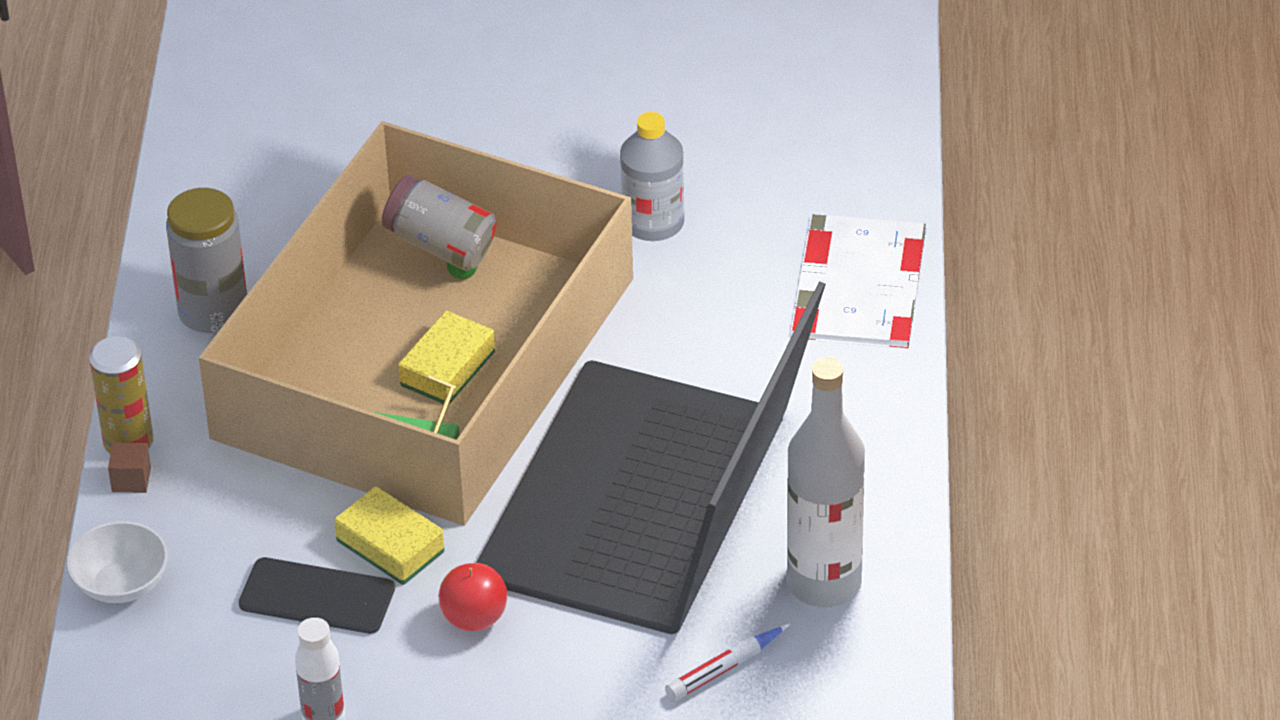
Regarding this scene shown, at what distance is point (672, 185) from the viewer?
4496 mm

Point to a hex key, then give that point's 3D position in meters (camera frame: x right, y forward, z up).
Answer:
[446, 400], at (-0.201, 4.319, -0.042)

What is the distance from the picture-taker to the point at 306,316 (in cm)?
446.8

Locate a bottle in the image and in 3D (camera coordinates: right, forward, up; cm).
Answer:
(653, 179), at (1.5, 448.0, 19.4)

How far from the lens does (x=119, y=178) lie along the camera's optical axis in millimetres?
5627

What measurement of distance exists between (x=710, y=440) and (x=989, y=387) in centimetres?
106.8

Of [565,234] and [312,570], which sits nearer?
[312,570]

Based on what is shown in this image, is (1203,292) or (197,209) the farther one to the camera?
(1203,292)

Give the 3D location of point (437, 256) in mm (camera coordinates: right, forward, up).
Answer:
(-217, 4453, 111)

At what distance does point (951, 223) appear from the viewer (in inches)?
217.71

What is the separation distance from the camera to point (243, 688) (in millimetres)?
4101

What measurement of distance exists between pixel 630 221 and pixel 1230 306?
49.00 inches

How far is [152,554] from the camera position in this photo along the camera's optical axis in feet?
13.810

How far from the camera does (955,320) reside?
17.714ft

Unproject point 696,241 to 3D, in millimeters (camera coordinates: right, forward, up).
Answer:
(62, 4543, 129)

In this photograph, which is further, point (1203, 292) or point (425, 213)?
point (1203, 292)

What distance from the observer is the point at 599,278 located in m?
4.402

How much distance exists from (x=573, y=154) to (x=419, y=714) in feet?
2.711

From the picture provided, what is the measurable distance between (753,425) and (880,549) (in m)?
0.244
